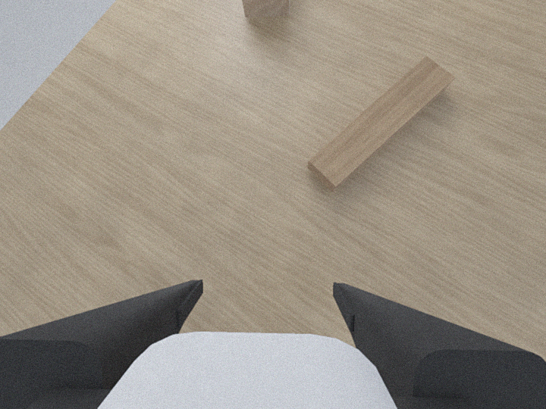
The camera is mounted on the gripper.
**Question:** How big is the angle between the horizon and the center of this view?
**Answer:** 76 deg

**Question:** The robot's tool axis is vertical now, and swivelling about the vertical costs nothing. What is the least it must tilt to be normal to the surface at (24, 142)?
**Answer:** 0 deg

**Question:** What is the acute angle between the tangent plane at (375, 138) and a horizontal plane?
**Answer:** 0 deg

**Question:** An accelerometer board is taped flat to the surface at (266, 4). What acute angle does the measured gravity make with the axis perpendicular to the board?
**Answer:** 90 deg

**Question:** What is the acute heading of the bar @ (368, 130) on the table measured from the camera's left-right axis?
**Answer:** 42 deg

